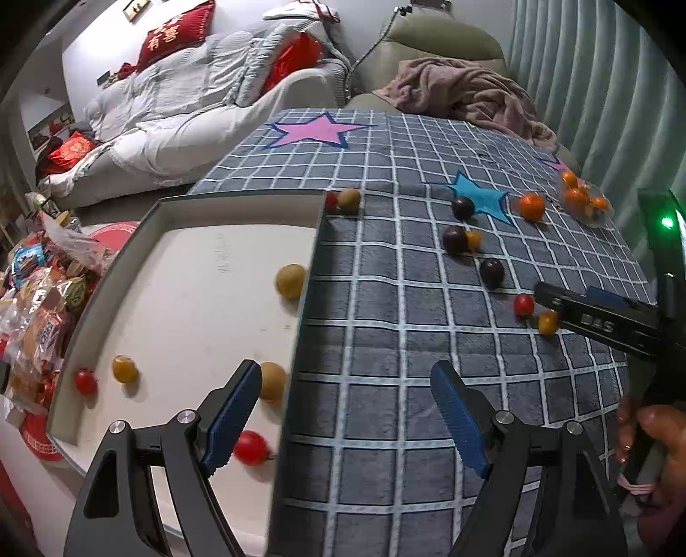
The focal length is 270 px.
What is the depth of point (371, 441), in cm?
14.4
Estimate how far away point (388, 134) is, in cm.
42.6
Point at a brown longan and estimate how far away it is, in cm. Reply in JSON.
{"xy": [290, 281], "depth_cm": 19.2}
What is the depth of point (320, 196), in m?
0.246
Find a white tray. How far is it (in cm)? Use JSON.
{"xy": [172, 214], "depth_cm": 25.9}
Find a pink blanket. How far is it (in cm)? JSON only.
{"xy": [463, 94], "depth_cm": 71.0}
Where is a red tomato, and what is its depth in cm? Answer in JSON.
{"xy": [251, 447], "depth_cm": 12.4}
